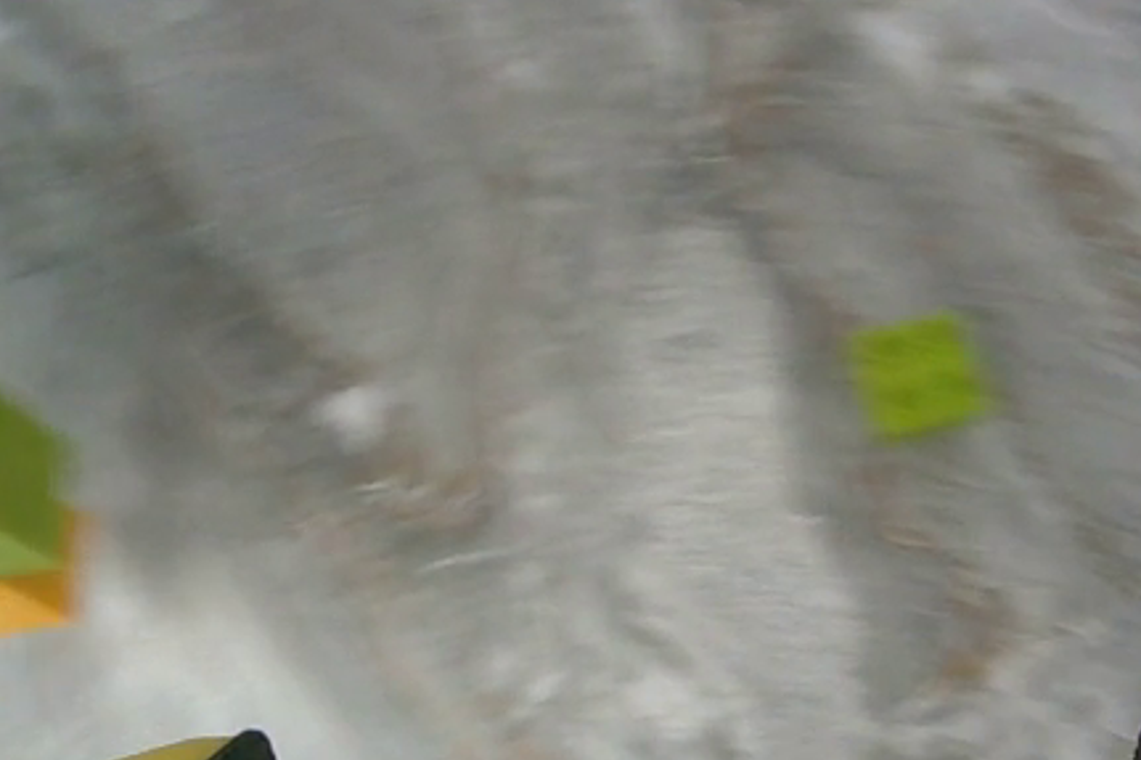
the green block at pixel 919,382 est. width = 35 millimeters
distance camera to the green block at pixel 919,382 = 299 millimeters
